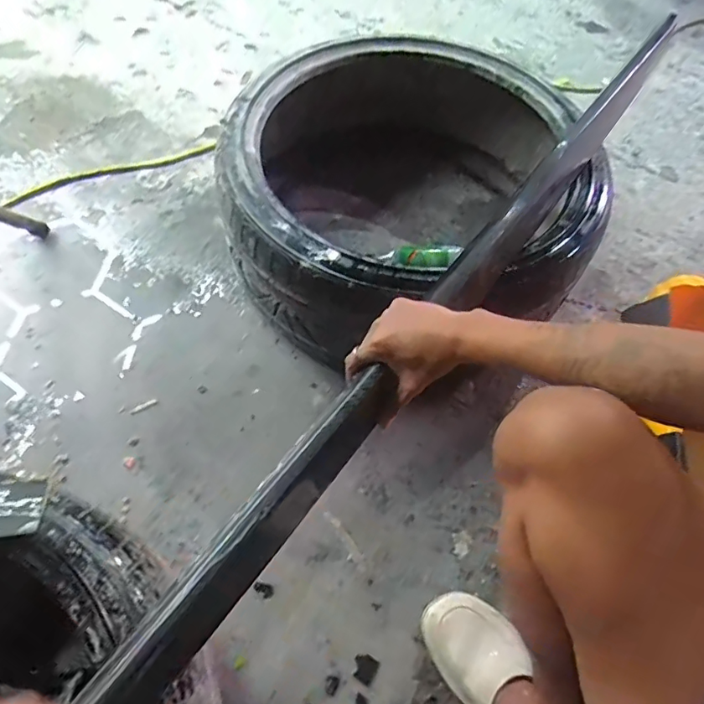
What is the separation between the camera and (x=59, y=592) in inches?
19.07

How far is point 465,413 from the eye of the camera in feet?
2.81

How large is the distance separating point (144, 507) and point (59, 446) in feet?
0.56

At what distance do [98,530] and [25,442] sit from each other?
1.181ft

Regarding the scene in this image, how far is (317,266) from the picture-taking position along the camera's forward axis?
68.3cm

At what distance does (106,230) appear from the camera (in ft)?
3.37

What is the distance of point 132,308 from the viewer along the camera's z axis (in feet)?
3.04

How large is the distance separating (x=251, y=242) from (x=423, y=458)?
0.42m

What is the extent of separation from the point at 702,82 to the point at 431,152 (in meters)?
0.72

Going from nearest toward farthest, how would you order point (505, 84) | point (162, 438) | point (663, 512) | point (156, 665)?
point (663, 512), point (156, 665), point (162, 438), point (505, 84)

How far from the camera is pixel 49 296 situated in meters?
0.93

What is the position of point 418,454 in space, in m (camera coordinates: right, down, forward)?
(0.107, 0.165, 0.821)

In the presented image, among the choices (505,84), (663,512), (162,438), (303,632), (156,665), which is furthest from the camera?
(505,84)

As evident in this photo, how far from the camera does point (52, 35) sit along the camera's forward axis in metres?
1.42

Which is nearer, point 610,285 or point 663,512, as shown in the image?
point 663,512

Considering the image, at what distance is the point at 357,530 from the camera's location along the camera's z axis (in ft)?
2.47

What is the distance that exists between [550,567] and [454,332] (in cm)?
23.1

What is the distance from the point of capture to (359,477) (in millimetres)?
789

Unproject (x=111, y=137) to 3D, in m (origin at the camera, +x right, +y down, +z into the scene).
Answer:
(-0.557, -0.497, 1.183)

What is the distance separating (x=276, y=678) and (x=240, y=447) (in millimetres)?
320

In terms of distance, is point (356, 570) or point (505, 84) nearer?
point (356, 570)

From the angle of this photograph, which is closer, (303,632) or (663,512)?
(663,512)

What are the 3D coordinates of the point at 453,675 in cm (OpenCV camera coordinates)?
(12.7, 40.3, 63.7)
